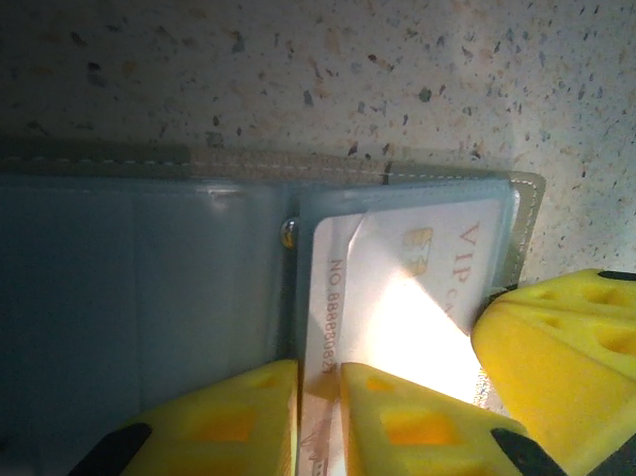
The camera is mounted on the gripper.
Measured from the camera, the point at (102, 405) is 7.6 centimetres away.
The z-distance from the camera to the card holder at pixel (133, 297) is 7.3 centimetres.
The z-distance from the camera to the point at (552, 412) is 9.5 centimetres.
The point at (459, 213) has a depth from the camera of 10.0 centimetres.
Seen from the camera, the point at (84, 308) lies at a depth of 6.9 centimetres.
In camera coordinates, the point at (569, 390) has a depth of 9.1 centimetres.
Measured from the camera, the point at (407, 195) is 9.1 centimetres away.
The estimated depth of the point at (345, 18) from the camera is 8.2 centimetres.
